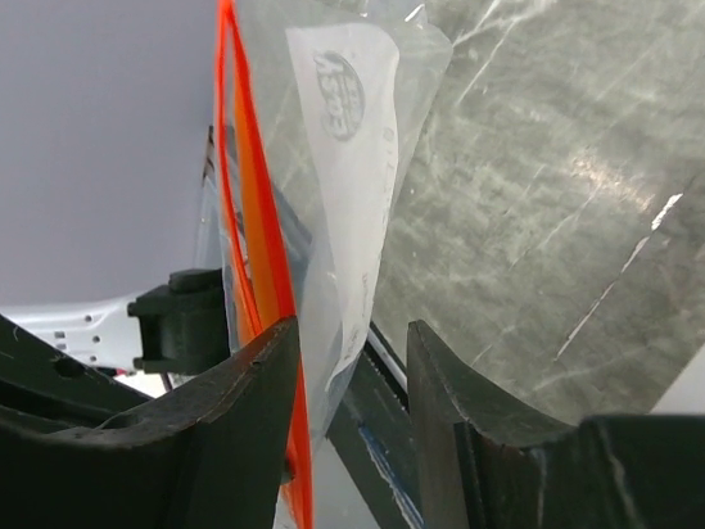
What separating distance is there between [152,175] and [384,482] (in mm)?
498

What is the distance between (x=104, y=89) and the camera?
0.582 metres

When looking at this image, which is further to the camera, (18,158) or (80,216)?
(80,216)

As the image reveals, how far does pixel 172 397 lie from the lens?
89 millimetres

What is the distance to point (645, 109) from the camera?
0.711 feet

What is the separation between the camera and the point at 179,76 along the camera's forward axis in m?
0.612

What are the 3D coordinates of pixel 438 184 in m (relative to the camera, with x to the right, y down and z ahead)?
(0.057, -0.053, 0.332)

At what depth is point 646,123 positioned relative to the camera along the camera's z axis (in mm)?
217

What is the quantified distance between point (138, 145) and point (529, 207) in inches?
21.13

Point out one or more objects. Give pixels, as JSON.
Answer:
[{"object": "zipper", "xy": [257, 245]}, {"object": "bag film", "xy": [358, 154]}]

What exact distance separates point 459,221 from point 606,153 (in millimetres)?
104

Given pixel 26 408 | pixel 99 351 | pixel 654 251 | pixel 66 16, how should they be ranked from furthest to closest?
pixel 66 16
pixel 99 351
pixel 654 251
pixel 26 408

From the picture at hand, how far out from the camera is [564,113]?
25.0 cm

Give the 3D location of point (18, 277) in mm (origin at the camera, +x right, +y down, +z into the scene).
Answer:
(-448, 18, 685)

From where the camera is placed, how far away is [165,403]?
0.086 meters

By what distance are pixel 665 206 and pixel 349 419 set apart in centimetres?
32.1

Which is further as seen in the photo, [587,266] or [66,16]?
[66,16]

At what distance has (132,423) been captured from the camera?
7.5 cm
